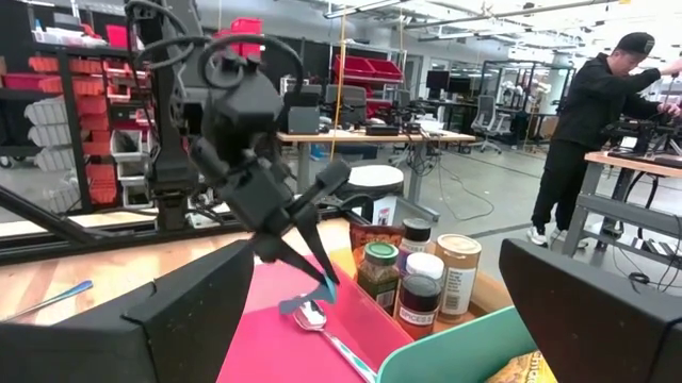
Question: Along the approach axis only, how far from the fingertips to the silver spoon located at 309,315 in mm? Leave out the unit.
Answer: 275

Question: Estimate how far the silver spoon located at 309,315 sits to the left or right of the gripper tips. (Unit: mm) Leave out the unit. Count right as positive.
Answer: -55

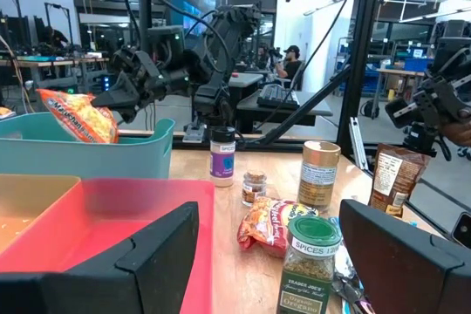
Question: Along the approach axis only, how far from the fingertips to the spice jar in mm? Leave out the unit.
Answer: 87

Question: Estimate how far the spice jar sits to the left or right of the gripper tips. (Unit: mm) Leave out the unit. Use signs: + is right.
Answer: 43

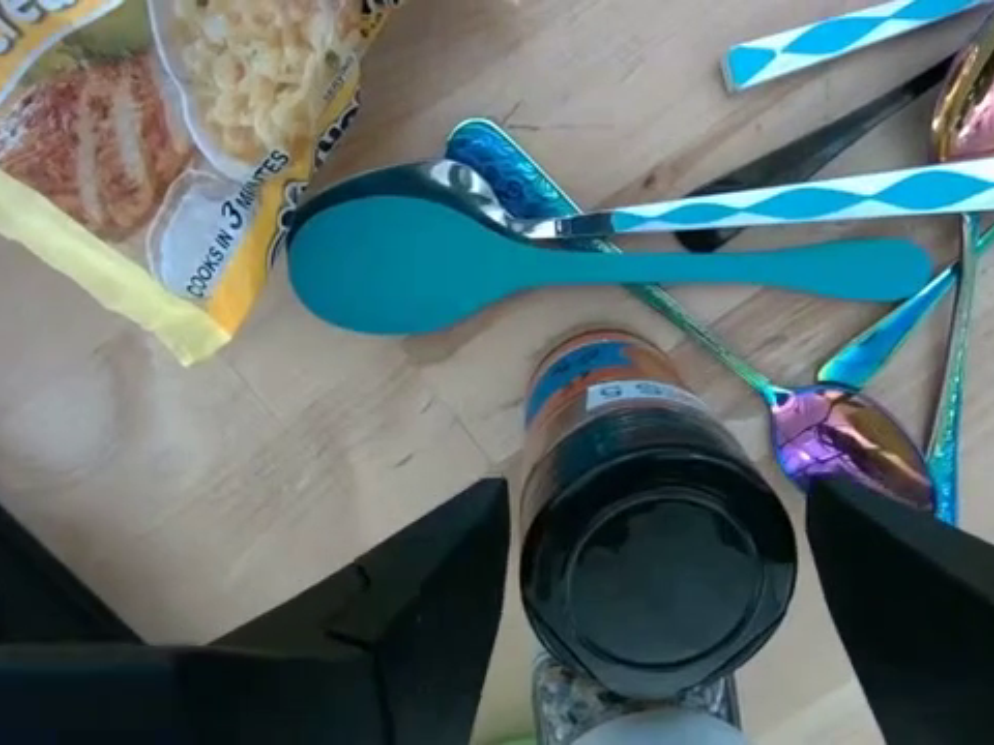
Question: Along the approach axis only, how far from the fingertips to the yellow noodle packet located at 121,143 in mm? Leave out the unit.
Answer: 46

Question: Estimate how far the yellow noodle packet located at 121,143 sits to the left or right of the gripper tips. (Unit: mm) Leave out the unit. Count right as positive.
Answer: -106

